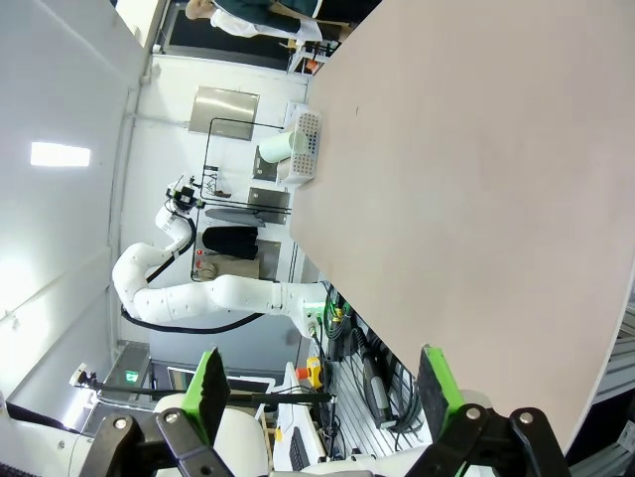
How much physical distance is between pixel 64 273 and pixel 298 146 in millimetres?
2544

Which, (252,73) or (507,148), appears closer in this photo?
(507,148)

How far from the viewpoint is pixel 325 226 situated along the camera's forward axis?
81.6 cm

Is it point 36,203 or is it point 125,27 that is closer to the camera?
point 36,203

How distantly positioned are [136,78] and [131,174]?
1085 millimetres

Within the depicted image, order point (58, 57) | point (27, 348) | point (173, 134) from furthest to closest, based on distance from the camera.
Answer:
point (173, 134) > point (27, 348) > point (58, 57)

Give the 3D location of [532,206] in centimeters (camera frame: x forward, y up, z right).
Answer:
(24.8, 3.5, 16.7)

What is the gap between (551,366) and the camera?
0.689ft

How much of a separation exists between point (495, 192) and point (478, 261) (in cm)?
6.5

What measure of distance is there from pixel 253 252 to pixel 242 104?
174.2cm

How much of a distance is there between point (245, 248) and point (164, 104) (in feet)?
6.387

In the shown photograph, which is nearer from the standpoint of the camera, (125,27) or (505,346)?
(505,346)

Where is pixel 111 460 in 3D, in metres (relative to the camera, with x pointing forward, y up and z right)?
(0.070, -0.054, -0.053)

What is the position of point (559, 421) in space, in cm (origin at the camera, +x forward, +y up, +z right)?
(19.0, -11.9, 16.6)

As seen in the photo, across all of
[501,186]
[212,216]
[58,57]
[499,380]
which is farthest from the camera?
[212,216]

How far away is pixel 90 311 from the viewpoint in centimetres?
309.5

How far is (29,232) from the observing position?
182.2cm

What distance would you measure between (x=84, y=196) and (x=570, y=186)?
332.7 cm

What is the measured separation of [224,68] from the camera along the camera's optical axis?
370.2cm

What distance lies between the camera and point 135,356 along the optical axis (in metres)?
4.113

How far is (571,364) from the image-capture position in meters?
0.193

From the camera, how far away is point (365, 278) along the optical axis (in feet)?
1.849

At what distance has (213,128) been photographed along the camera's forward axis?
3.795 meters
